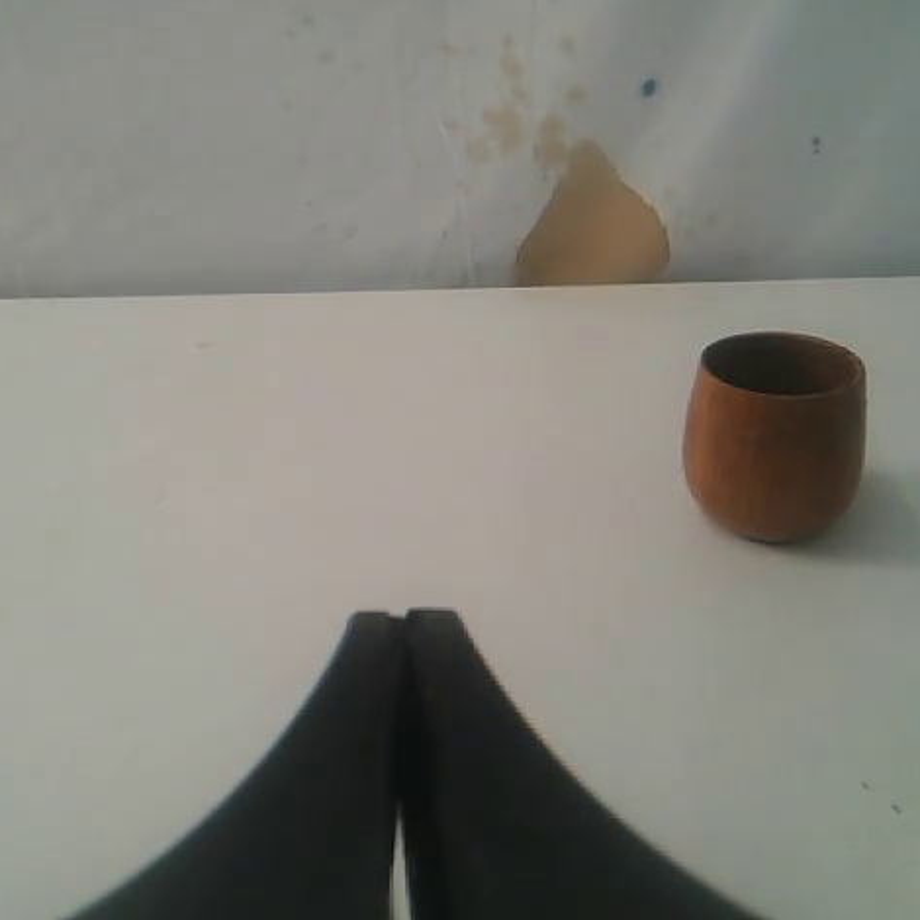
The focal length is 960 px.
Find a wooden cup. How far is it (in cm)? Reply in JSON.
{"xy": [774, 421], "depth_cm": 38.5}
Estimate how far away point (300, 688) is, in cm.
36.7
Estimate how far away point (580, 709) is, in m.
0.346
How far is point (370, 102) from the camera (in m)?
0.678
